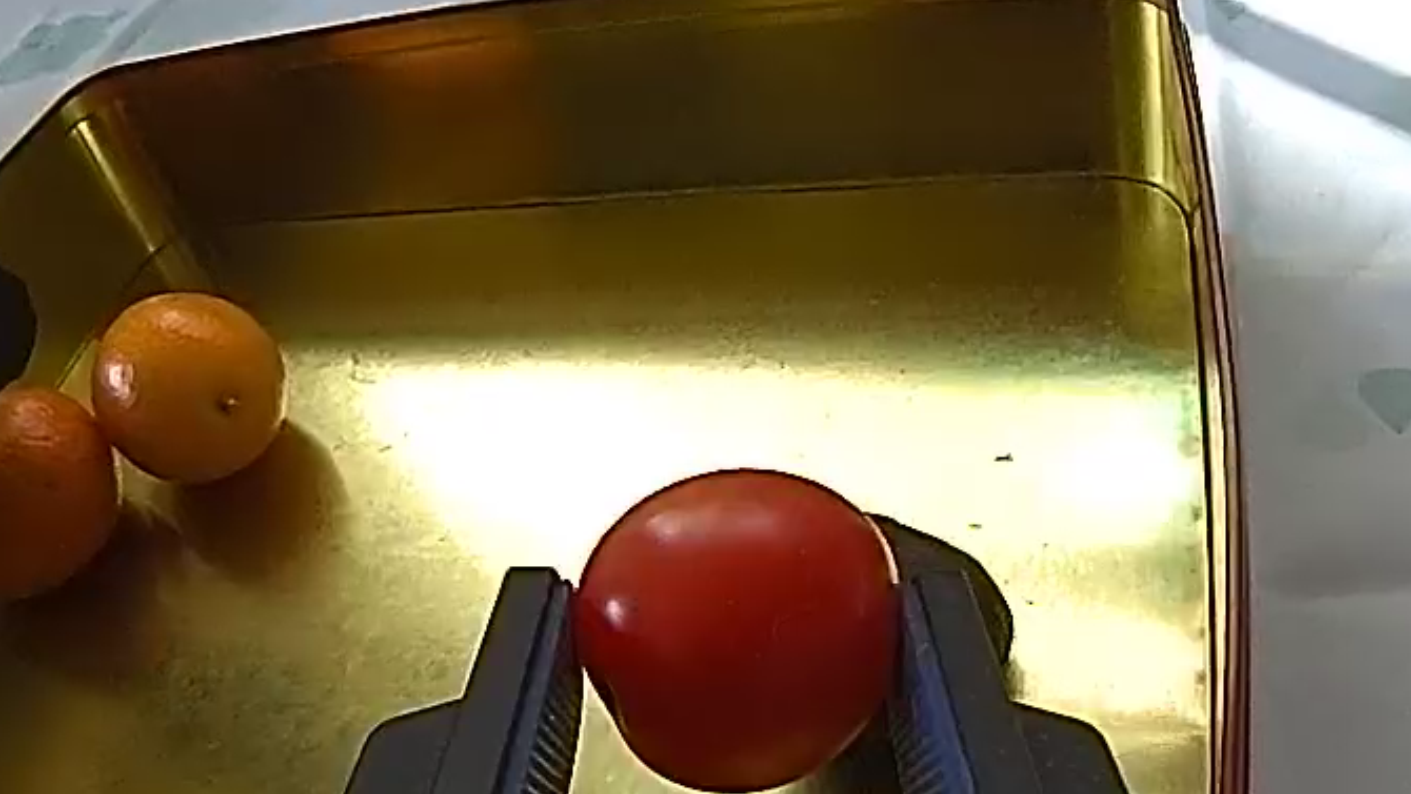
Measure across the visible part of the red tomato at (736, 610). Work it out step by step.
Actual size ≈ 3.0 cm
Endpoints: (736, 472), (736, 790)
Apparent size = 790 - 472 = 318 px
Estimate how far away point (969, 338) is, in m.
0.216
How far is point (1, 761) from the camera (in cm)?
18.8
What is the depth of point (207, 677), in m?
0.195
